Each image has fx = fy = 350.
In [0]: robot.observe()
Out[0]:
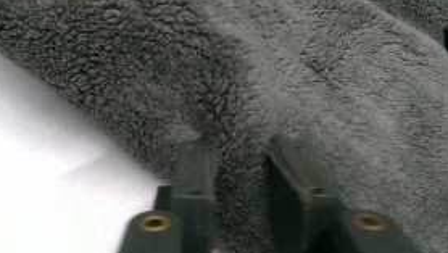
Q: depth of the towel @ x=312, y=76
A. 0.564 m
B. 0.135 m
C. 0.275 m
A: B
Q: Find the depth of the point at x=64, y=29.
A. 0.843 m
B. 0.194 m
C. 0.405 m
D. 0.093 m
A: D
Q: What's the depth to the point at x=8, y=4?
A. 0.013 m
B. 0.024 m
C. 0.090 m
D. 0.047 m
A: C
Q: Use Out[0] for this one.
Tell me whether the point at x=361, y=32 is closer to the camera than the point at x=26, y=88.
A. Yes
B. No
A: B
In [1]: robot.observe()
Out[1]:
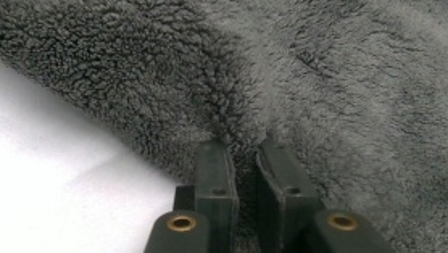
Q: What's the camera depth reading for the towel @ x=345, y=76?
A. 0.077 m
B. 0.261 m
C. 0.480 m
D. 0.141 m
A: D
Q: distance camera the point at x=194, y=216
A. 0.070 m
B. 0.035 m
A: A
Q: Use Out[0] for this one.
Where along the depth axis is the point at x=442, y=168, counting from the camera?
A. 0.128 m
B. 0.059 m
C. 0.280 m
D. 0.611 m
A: A
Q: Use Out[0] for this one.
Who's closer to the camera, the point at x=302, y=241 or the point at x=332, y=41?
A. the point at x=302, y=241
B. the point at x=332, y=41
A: A
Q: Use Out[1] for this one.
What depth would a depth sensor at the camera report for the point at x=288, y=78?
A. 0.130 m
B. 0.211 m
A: A
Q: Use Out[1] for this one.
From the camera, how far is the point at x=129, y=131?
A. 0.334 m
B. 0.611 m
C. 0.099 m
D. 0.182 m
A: C
